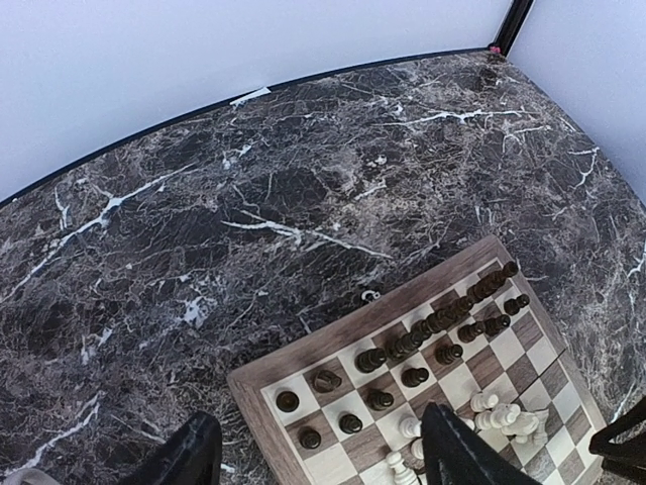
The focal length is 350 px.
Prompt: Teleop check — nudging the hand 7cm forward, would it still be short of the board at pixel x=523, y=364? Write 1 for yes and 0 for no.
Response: 1

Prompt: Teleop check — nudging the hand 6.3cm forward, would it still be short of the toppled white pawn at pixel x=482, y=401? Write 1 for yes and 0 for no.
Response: 1

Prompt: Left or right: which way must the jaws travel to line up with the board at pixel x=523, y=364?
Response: right

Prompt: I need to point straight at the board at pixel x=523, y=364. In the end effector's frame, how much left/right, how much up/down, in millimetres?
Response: right 187mm and down 120mm

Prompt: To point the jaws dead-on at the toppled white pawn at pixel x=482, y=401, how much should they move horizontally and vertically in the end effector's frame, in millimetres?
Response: right 135mm and down 128mm

